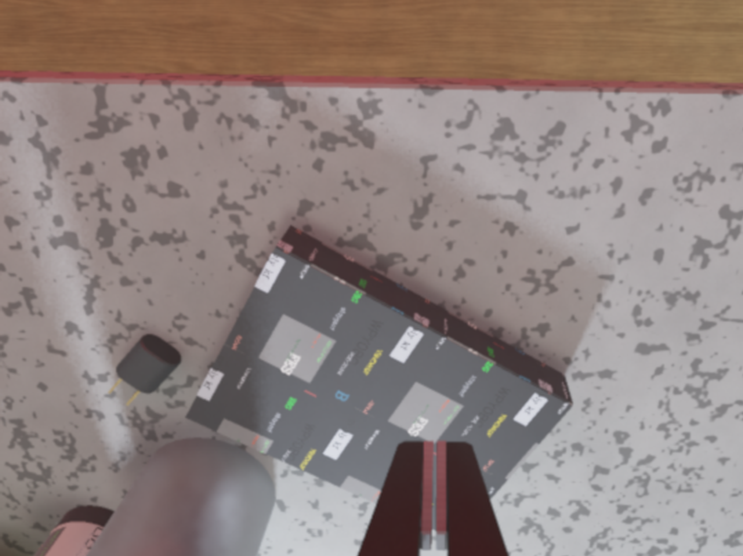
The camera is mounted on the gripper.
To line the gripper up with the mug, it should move 14.2 centimetres left and 16.2 centimetres down.
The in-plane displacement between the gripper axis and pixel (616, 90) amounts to 8.8 centimetres right and 6.3 centimetres up.
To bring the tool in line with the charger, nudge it left.
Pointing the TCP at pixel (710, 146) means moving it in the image up.
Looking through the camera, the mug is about 33.2 centimetres away.
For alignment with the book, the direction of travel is left.
